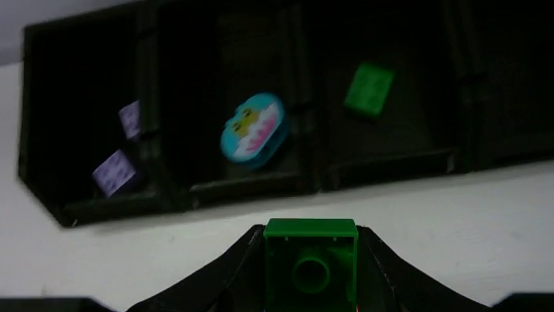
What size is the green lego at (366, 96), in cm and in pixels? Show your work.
Physical size ≈ 4.4 cm
Edges: (360, 114), (377, 67)
Apparent size = √((377 − 360)² + (114 − 67)²) = 50 px
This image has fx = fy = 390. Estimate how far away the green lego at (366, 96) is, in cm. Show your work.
Depth = focal length × physical size ÷ apparent size = 390 × 4.4 ÷ 50 = 34.3 cm
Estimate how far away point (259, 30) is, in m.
0.364
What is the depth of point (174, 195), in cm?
32.2
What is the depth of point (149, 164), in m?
0.300
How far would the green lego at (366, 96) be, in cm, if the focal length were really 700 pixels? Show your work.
Depth = focal length × physical size ÷ apparent size = 700 × 4.4 ÷ 50 = 61.6 cm
